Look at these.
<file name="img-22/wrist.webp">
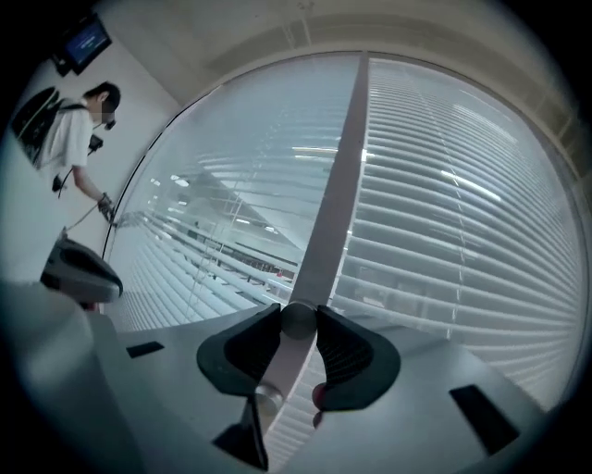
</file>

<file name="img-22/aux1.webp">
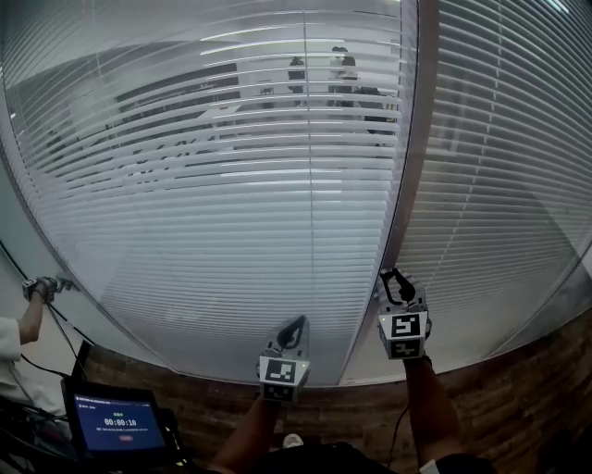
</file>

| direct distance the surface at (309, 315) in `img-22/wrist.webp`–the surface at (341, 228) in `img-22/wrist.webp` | 7.7 cm |
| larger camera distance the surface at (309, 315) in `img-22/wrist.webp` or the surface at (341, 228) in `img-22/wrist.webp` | The surface at (341, 228) in `img-22/wrist.webp` |
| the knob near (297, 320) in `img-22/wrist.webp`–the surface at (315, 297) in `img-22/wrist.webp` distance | 2.4 cm |
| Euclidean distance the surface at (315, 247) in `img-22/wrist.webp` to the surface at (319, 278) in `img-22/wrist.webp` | 2.7 cm |
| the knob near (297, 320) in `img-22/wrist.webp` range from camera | 10.2 cm |
